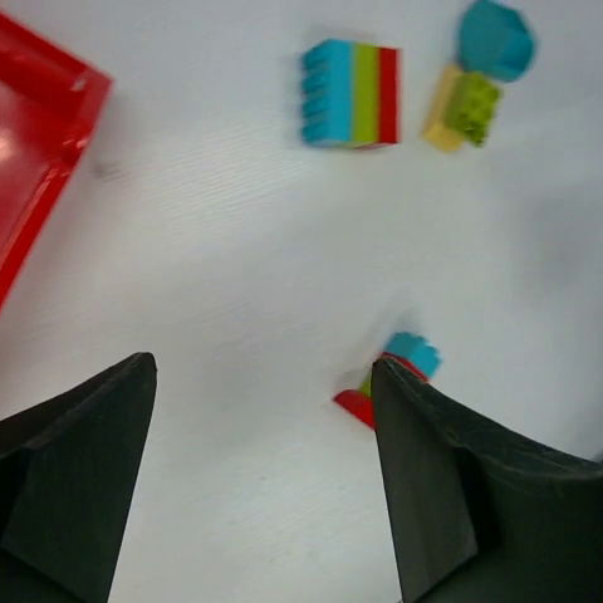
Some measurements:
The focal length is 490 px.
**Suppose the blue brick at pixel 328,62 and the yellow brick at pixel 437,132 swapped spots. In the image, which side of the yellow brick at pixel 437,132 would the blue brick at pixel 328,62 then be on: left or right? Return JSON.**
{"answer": "right"}

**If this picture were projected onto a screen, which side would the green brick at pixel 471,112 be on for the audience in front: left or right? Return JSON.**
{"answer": "right"}

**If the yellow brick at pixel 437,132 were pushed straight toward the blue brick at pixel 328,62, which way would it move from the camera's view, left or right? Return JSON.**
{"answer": "left"}

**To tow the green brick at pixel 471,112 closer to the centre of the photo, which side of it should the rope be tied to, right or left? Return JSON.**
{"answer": "left"}

